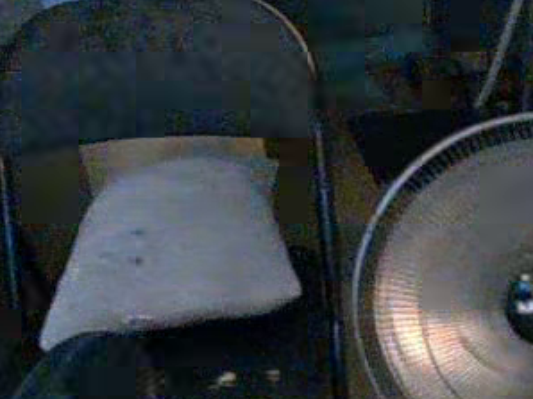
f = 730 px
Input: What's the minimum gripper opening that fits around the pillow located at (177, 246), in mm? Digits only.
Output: 242
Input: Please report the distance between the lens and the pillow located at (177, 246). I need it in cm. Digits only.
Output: 81
